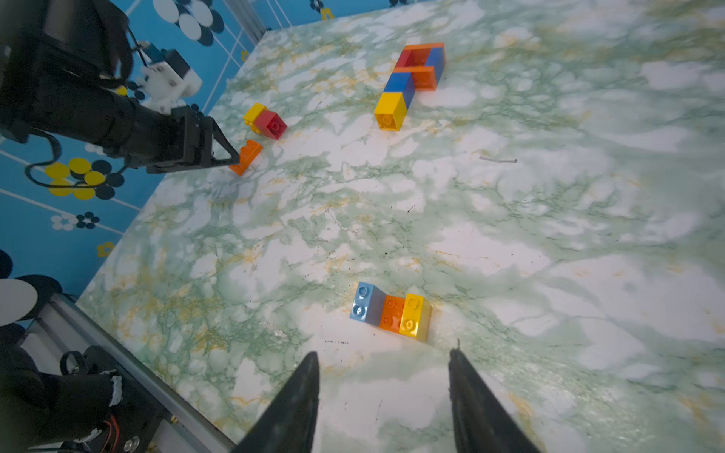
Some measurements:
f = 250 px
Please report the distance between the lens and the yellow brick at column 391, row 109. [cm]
35.4 centimeters.
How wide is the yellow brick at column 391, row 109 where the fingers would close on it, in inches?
1.9 inches.
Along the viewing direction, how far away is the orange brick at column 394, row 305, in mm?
249 millimeters.
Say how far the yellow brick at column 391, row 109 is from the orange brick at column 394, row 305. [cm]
24.8 centimeters.
